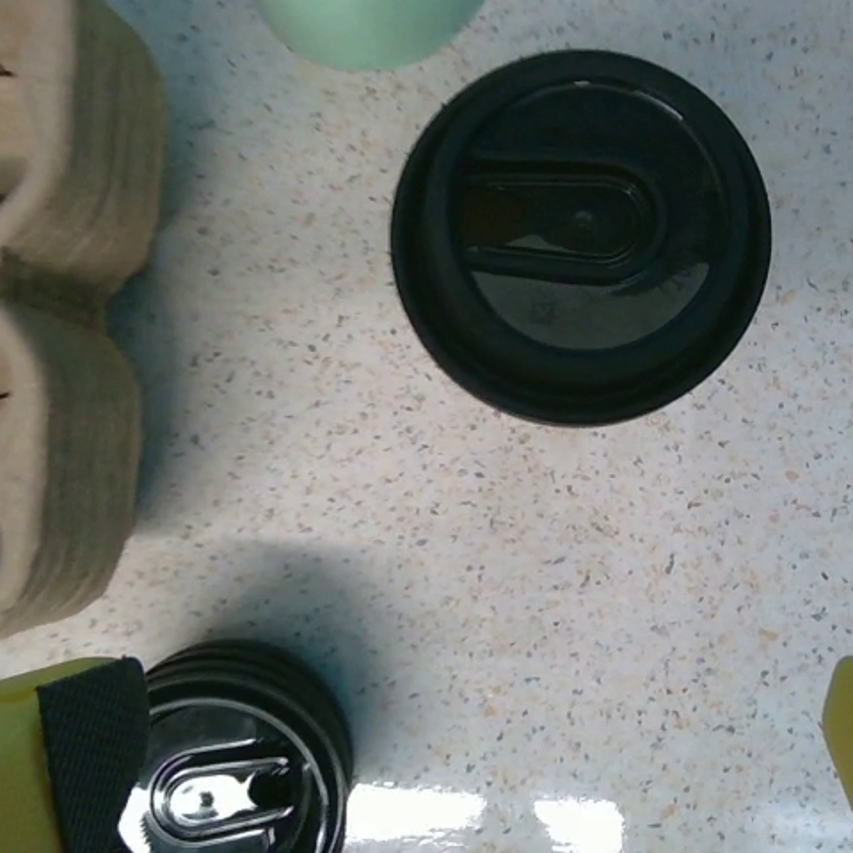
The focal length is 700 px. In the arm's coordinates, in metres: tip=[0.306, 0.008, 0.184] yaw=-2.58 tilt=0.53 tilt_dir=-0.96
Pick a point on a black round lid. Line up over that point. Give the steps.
Black round lid: pixel (581, 223)
Spot straight below the gripper: (489, 557)
Gap right in the image ≈ 0.022 m
Gap up in the image ≈ 0.084 m
Image right, in the arm's axes = (cos(yaw), sin(yaw)) = (cos(-2.58), sin(-2.58)) = (-0.846, -0.533)
Image up, in the arm's axes = (-sin(yaw), cos(yaw)) = (0.533, -0.846)
Move = gap right × image right + gap up × image up = 0.022 × (-0.846, -0.533) + 0.084 × (0.533, -0.846) = (0.026, -0.083) m
Goal = tip + move = (0.306, 0.008) + (0.026, -0.083) = (0.332, -0.075) m
Distance to move = √(0.026² + (-0.083)²) = 0.087 m
Lined up already (within 0.02 m)? 0.087 ≥ 0.02, so no
